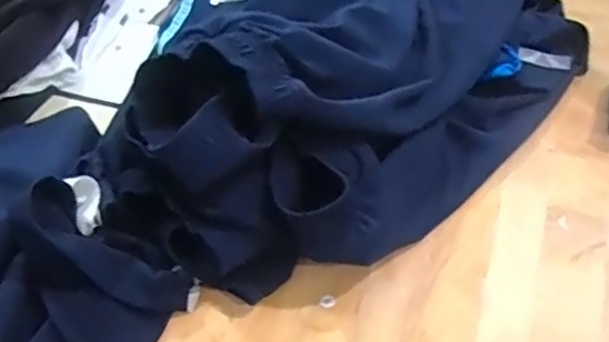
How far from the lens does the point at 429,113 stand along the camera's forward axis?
0.662 m

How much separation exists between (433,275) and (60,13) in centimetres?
54.7

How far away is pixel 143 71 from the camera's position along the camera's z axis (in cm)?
63.2

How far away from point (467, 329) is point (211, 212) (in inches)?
9.14

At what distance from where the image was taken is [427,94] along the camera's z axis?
0.668 meters

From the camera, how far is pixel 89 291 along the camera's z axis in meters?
0.547

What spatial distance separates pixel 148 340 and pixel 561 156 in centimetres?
43.9

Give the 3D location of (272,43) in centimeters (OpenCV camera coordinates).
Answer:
(-2.8, -11.0, 58.1)

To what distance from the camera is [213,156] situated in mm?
536

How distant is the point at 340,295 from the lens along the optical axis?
0.579 meters

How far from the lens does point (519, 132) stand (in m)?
0.695

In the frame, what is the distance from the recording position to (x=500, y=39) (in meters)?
0.744

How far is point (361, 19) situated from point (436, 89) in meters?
0.103

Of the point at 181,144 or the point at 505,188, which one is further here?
the point at 505,188

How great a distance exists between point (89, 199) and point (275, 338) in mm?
202

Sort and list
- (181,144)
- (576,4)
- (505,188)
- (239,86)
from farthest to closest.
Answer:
(576,4) → (505,188) → (239,86) → (181,144)

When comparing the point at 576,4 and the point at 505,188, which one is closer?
the point at 505,188

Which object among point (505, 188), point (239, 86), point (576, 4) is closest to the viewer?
point (239, 86)

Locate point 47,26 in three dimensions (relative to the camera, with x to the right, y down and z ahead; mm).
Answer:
(-304, -171, 787)

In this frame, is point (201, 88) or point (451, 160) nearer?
point (201, 88)

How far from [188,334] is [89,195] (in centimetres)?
14.9

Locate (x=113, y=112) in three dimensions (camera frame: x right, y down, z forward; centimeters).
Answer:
(-21.8, -6.6, 76.1)

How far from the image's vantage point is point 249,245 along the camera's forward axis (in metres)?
0.559
